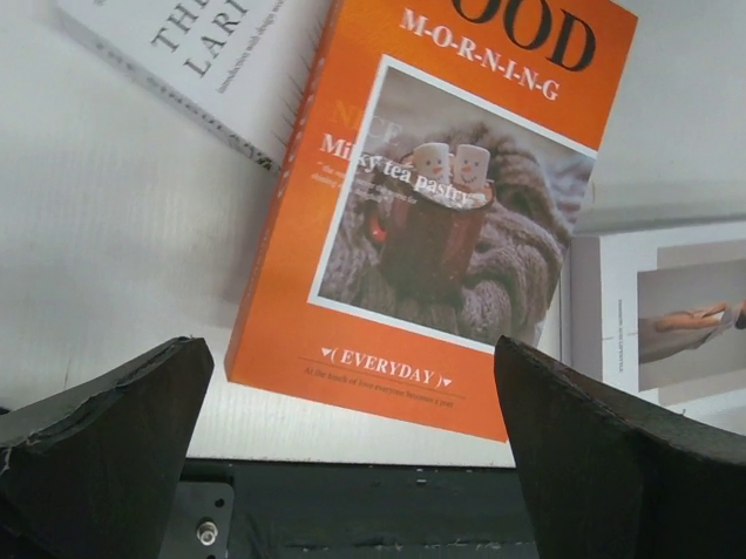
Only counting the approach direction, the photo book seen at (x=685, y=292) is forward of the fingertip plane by 17.0 centimetres.
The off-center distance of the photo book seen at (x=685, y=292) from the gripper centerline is 26.2 centimetres right.
